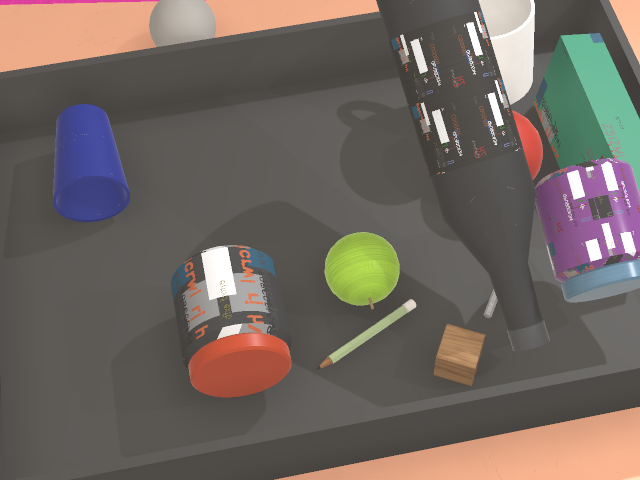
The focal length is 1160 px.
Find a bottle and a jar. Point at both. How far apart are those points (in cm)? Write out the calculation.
Bottle: at (470, 146), depth ~ 87.0 cm
Jar: at (592, 228), depth ~ 87.0 cm
Difference across the image ~ 11.1 cm
Depth difference = 87.0 - 87.0 = 0.0 cm
Total distance = sqrt(difference across the image**2 + depth difference**2) = sqrt(11.1**2 + 0.0**2) = 11.1 cm
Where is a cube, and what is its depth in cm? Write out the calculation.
Pixel: (459, 354)
Opposite edges: (451, 379), (466, 329)
Size in pixels = sqrt((466 - 451)**2 + (379 - 329)**2) = 52 px
Physical size ~ 4.2 cm
Depth = focal length * physical size / size in pixels = 1160 * 4.2 / 52 = 93.7 cm
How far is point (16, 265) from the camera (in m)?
1.01
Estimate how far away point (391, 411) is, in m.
0.85
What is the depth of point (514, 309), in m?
0.90
